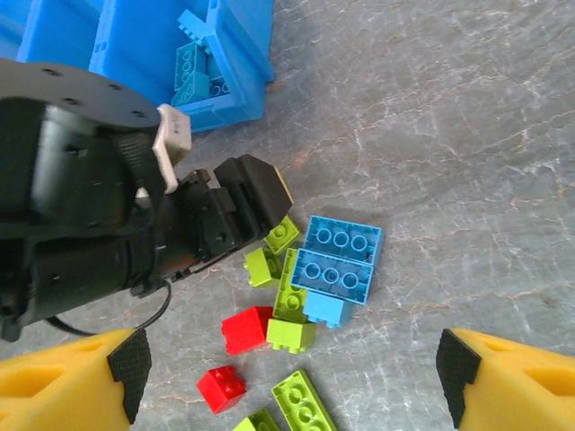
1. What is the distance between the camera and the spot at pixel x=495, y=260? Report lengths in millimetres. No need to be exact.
267 mm
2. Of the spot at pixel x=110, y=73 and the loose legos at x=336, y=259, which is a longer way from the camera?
The spot at pixel x=110, y=73
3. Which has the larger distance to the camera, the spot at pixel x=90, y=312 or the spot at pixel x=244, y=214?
The spot at pixel x=90, y=312
